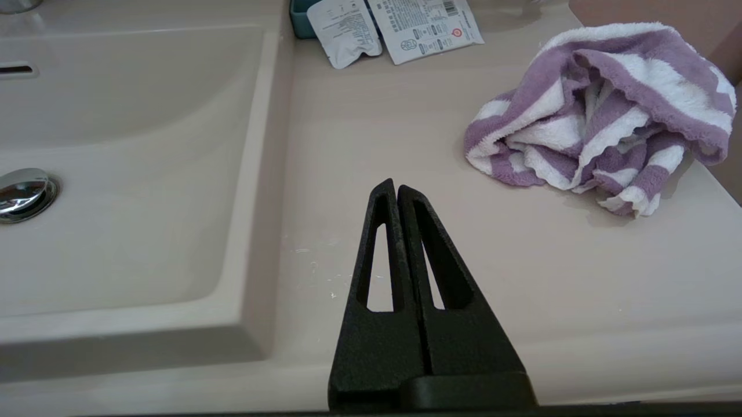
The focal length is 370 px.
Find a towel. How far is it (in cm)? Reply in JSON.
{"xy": [597, 116], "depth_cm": 28.2}
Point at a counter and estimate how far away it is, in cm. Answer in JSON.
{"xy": [405, 172], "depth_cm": 31.4}
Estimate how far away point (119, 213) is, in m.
0.351
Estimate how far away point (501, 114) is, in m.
0.296
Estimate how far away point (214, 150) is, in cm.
36.7
